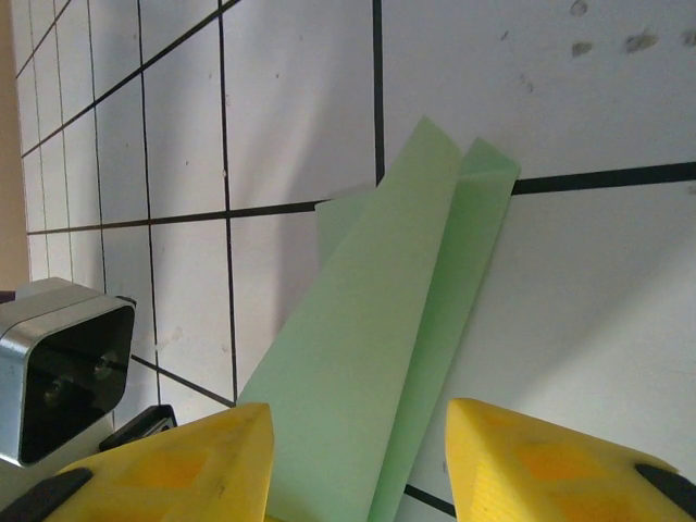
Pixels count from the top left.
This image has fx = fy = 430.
**Please report the distance between the lens and the point at <301, 223>.
A: 86 millimetres
B: 178 millimetres
C: 370 millimetres**
B: 178 millimetres

**How far does the camera sit from the paper at <380, 337>?
A: 101 millimetres
B: 142 millimetres**
B: 142 millimetres

**Let me check the distance from the point at <508, 312> to the paper at <380, 337>.
A: 42 millimetres
B: 21 millimetres
C: 85 millimetres**
A: 42 millimetres

**What's the spatial distance between the point at <301, 223> and the point at <34, 404>?
A: 108 millimetres
B: 71 millimetres
C: 31 millimetres
D: 47 millimetres**
A: 108 millimetres

**Depth to the point at <357, 21>, please.
A: 299 millimetres
B: 150 millimetres**
B: 150 millimetres

